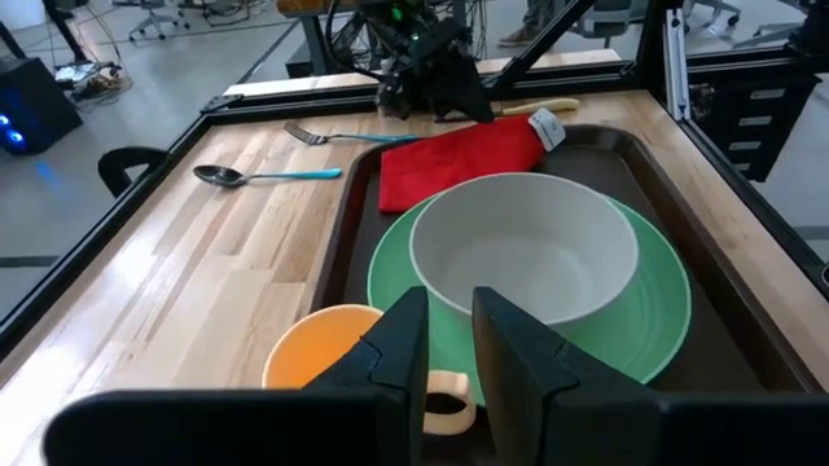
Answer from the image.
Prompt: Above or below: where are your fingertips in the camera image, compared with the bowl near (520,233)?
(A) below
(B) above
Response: (A) below

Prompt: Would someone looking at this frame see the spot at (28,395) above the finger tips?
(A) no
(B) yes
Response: (A) no

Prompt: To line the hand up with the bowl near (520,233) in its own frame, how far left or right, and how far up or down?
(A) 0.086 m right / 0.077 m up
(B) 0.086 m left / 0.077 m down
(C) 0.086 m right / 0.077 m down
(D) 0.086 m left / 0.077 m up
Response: (C) 0.086 m right / 0.077 m down

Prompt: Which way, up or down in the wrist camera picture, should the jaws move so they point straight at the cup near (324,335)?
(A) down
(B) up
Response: (A) down

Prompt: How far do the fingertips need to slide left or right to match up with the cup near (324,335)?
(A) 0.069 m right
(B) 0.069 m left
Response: (B) 0.069 m left

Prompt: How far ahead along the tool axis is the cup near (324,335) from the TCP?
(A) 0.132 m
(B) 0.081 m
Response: (A) 0.132 m

